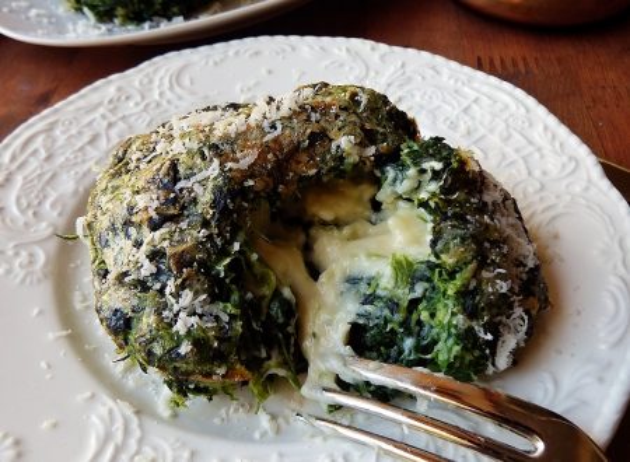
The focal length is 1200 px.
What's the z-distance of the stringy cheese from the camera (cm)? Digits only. 28.2
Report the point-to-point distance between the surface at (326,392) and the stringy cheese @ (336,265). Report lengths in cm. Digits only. 3.1
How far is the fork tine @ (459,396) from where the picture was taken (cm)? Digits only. 25.4
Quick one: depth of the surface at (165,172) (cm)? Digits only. 28.6
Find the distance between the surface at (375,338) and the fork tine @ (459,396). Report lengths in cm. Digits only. 3.1
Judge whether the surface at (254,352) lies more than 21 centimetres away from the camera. Yes
